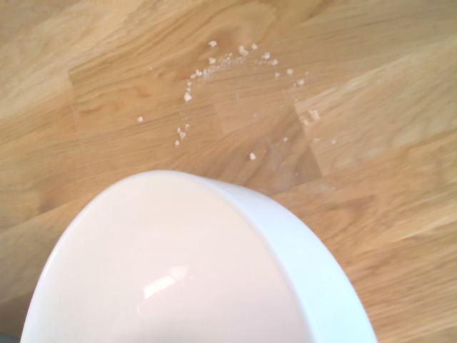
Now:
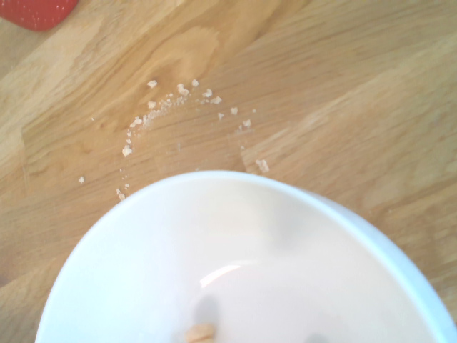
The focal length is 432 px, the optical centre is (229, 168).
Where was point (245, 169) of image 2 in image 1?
[298, 117]
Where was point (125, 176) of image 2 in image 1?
[185, 118]
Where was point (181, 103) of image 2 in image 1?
[240, 62]
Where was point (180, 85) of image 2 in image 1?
[241, 47]
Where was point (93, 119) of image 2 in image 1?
[150, 68]
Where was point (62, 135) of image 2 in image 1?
[116, 80]
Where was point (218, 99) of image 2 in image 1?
[275, 61]
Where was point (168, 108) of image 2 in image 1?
[228, 65]
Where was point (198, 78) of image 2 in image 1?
[257, 43]
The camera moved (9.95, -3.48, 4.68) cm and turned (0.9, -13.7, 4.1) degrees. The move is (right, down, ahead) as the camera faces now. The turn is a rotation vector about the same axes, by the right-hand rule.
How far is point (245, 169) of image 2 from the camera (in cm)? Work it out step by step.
In image 1: (298, 117)
Lens distortion: small
Corrected for the turn = (298, 117) rotated by (-0.9, 13.7, -4.1) degrees = (406, 112)
Shift in x = 406 - 245 = 161 px
Pixels from centre = 406 - 229 = 177 px
Depth = (focal length * move right - pixels from centre * move ahead) / shift = (432 * 9.95 - 177 * 4.68) / 161 = (4298.4 - 828.36) / 161 = 3470.04 / 161 = 21.6 cm
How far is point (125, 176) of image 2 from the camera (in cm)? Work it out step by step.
In image 1: (185, 118)
Lens distortion: small
Corrected for the turn = (185, 118) rotated by (-0.9, 13.7, -4.1) degrees = (285, 124)
Shift in x = 285 - 125 = 160 px
Pixels from centre = 285 - 229 = 56 px
Depth = (focal length * move right - pixels from centre * move ahead) / shift = (432 * 9.95 - 56 * 4.68) / 160 = (4298.4 - 262.08) / 160 = 4036.32 / 160 = 25.2 cm
